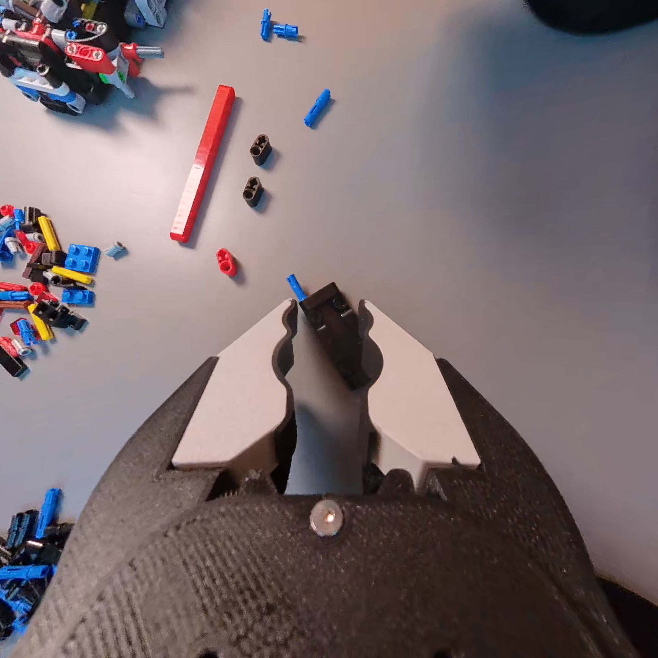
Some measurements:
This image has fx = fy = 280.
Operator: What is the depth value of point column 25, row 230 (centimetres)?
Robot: It's roughly 16.9 centimetres from the lens.
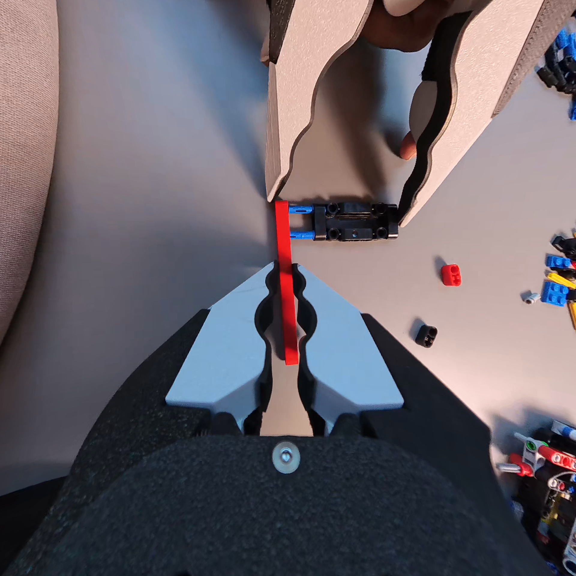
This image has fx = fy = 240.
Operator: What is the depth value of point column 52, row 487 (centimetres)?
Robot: It's roughly 13.3 centimetres from the lens.
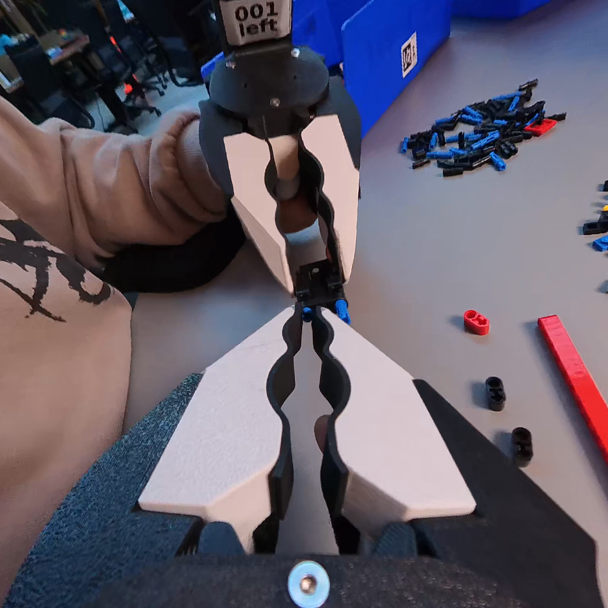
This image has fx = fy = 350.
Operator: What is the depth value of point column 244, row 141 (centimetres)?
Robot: It's roughly 21.3 centimetres from the lens.
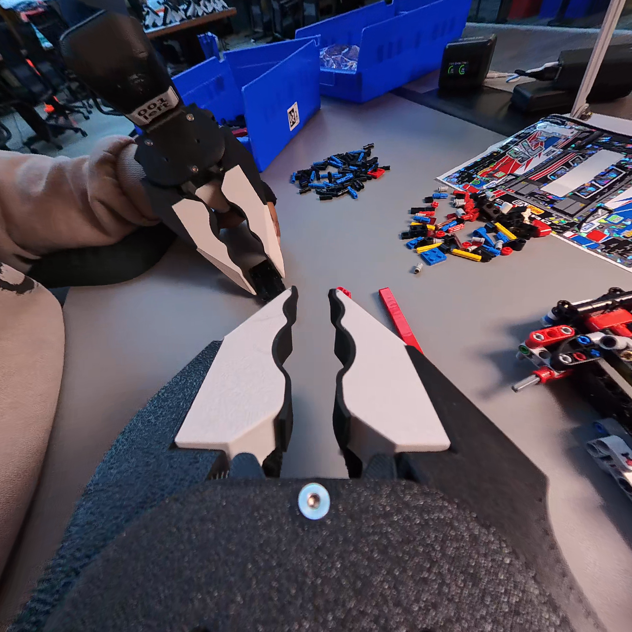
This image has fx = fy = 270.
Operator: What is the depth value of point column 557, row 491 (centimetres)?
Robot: It's roughly 13.2 centimetres from the lens.
